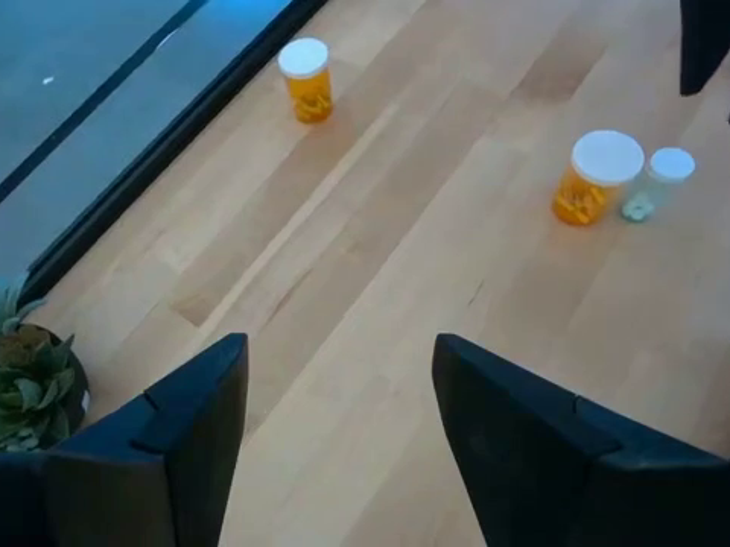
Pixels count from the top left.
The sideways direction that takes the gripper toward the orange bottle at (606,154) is right.
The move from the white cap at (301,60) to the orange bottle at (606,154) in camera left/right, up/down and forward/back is 8 inches to the right, 4 inches down and 4 inches back.
